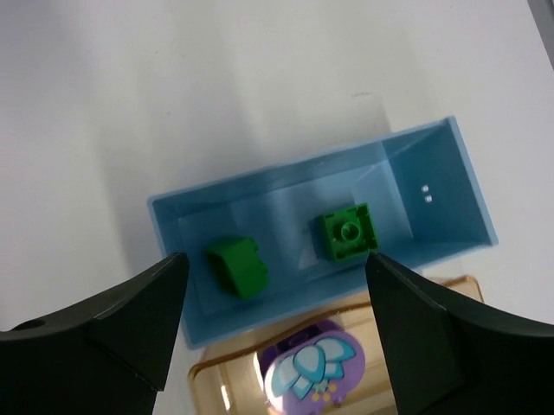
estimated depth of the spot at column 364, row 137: 25 cm
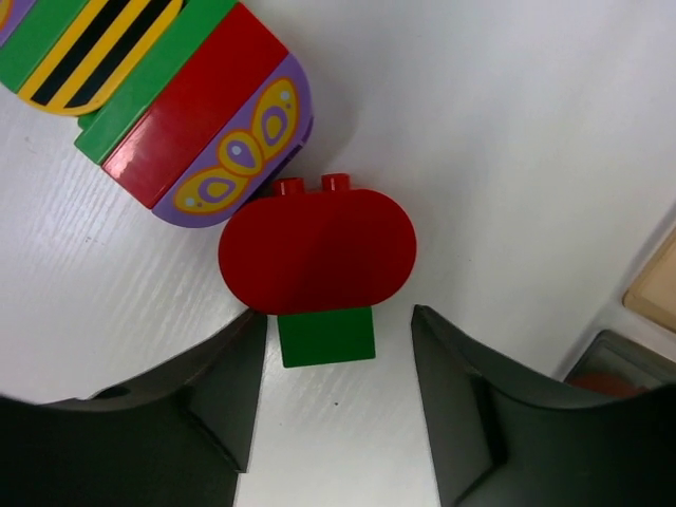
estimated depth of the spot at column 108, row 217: 15 cm
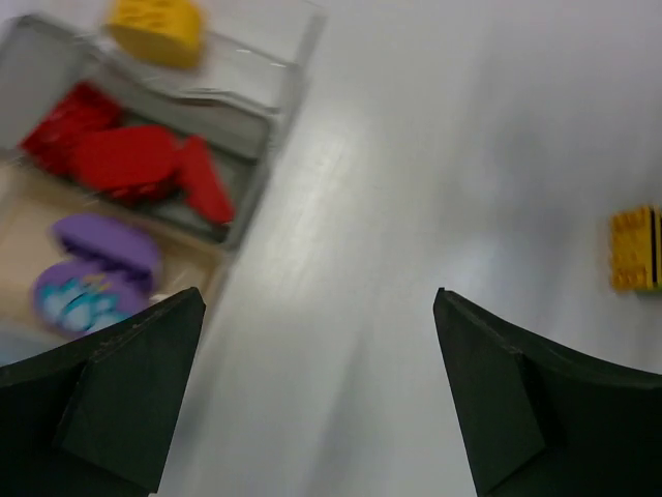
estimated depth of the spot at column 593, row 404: 6 cm
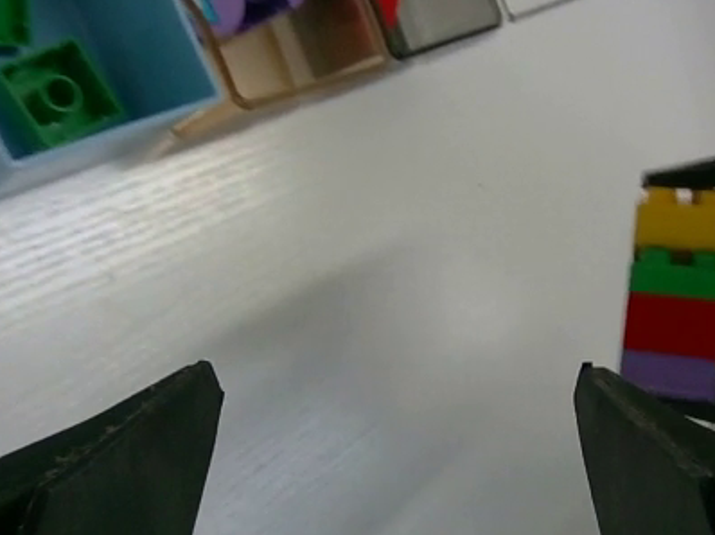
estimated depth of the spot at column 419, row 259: 39 cm
